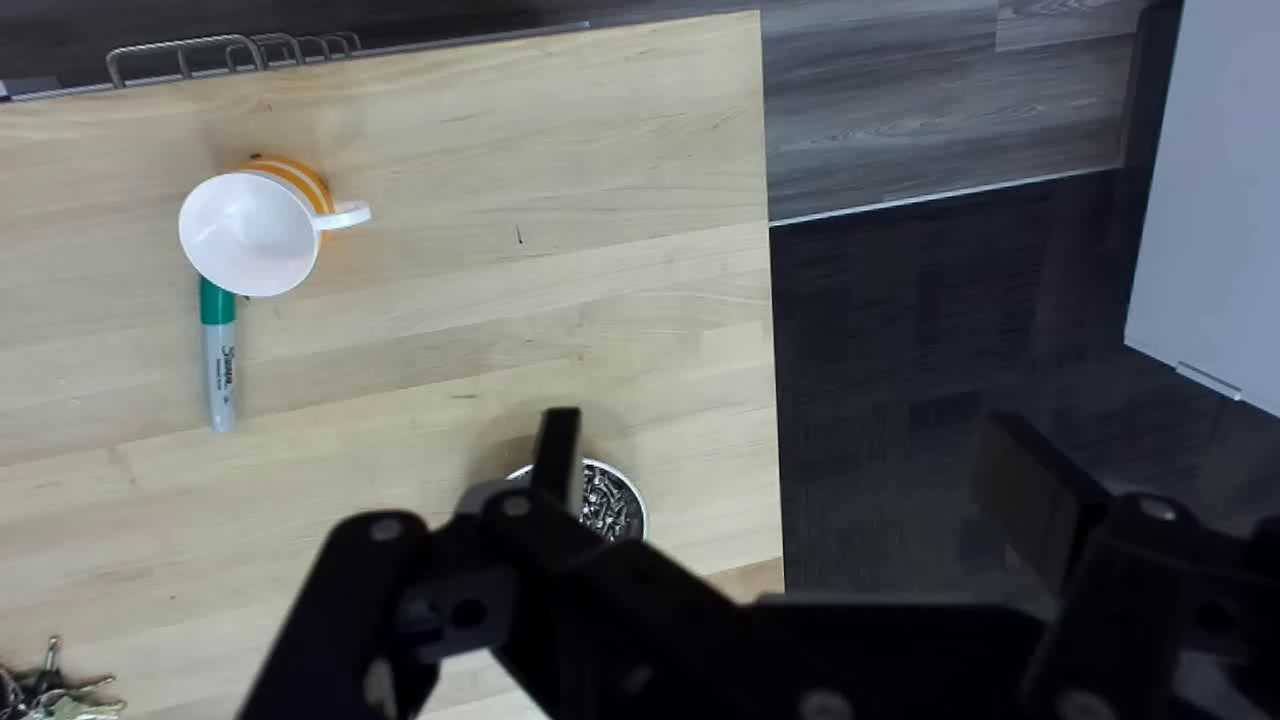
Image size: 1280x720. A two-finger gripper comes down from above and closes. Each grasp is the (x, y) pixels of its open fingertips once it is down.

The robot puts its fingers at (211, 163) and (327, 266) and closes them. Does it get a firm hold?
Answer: Yes

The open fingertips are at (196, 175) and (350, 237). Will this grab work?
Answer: Yes

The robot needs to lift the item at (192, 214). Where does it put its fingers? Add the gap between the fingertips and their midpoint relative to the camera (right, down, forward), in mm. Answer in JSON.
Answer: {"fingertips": [[204, 166], [326, 270]], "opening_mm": 89, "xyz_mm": [-234, -88, 456]}

